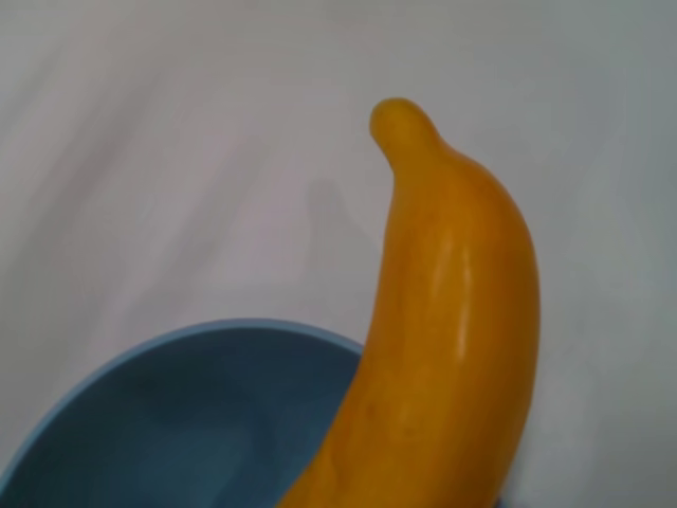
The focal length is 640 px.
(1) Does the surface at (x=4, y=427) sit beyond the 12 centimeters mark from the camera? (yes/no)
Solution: Yes.
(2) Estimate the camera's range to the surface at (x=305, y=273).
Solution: Roughly 26.0 centimeters.
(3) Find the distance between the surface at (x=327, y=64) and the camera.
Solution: Roughly 28.9 centimeters.
